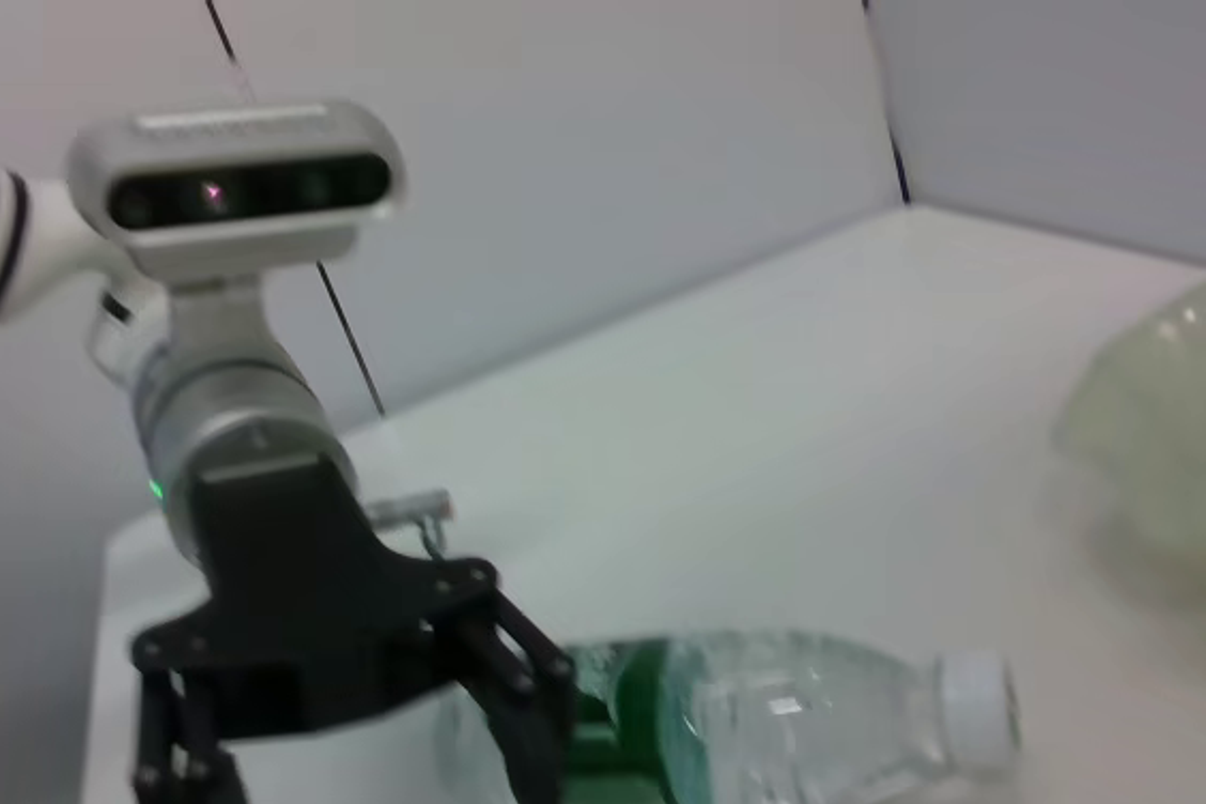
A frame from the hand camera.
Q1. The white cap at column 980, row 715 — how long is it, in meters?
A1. Roughly 0.033 meters at its longest.

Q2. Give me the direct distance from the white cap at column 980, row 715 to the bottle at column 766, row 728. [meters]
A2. Close to 0.059 meters.

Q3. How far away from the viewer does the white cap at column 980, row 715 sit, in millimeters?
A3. Close to 361 millimeters.

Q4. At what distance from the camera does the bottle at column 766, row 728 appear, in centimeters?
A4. The camera is 37.6 centimeters from the bottle at column 766, row 728.

